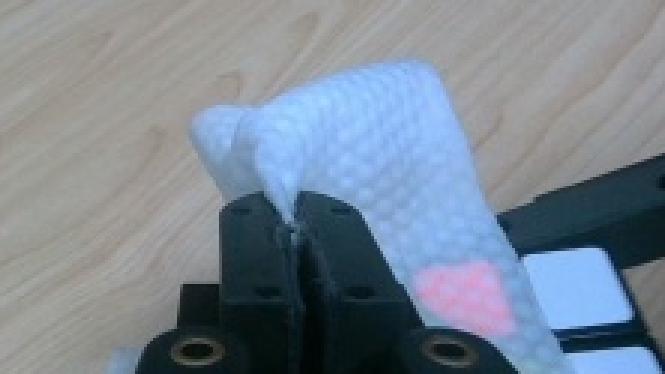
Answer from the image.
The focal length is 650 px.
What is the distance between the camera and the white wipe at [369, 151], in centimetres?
around 10.3 centimetres
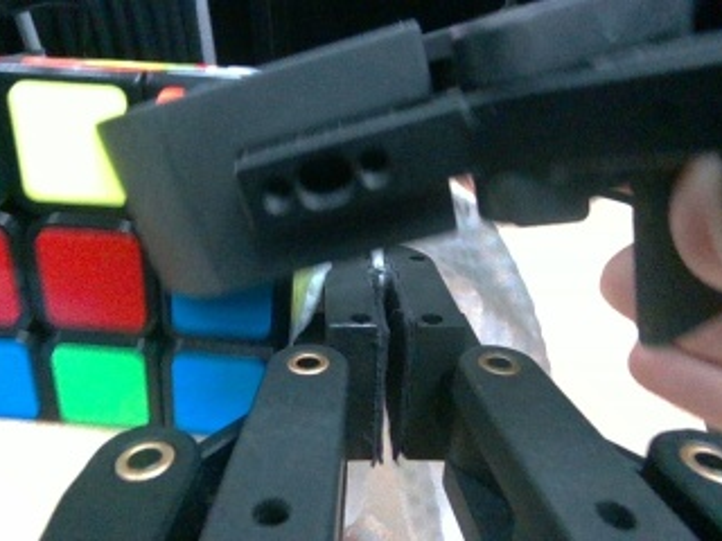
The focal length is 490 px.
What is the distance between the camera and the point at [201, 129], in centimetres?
around 4.6 centimetres
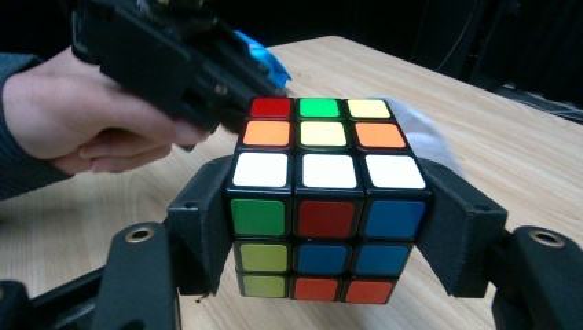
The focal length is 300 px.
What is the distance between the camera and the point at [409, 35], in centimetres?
around 139.3 centimetres
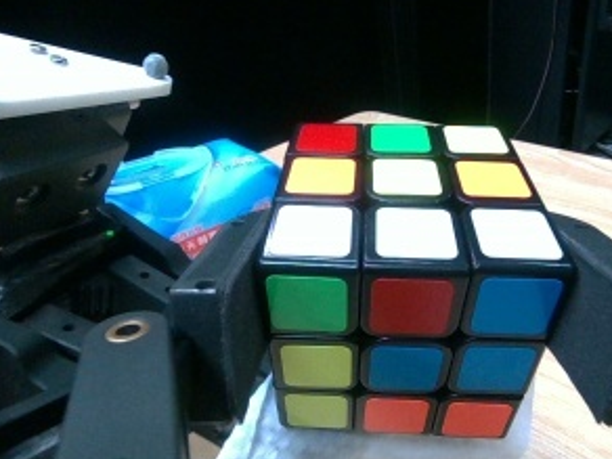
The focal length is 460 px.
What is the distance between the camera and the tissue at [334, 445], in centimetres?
around 9.9 centimetres
